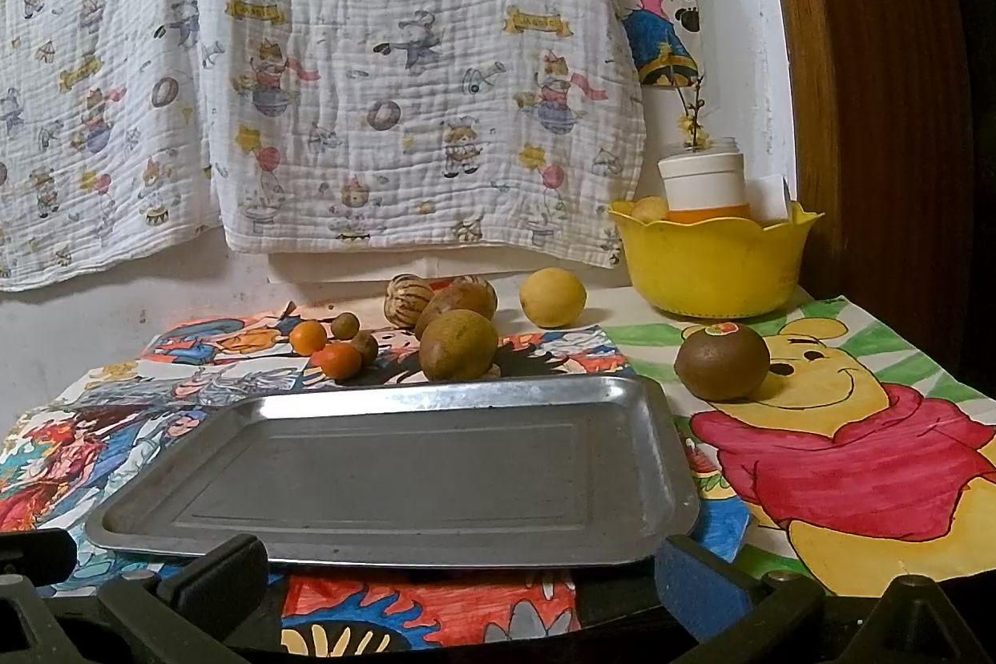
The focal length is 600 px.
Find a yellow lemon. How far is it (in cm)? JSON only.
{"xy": [553, 298], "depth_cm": 53.4}
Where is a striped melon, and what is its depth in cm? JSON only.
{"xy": [406, 298], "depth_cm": 58.4}
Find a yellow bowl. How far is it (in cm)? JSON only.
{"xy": [715, 259], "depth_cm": 46.3}
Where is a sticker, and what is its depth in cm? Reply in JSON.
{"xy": [722, 331], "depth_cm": 35.4}
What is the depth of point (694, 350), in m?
0.361
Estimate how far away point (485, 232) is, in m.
0.624
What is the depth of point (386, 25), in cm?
54.5
